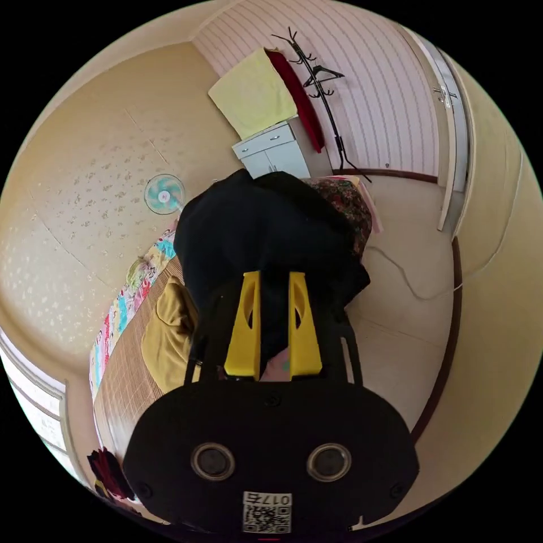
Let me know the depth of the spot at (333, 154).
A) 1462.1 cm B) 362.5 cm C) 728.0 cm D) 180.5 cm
D) 180.5 cm

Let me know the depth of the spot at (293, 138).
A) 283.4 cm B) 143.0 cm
B) 143.0 cm

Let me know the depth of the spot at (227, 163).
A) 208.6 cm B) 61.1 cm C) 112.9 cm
A) 208.6 cm

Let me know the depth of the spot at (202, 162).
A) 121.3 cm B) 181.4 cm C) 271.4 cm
B) 181.4 cm

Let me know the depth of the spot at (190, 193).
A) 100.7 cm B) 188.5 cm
B) 188.5 cm

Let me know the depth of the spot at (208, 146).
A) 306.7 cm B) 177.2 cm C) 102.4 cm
B) 177.2 cm

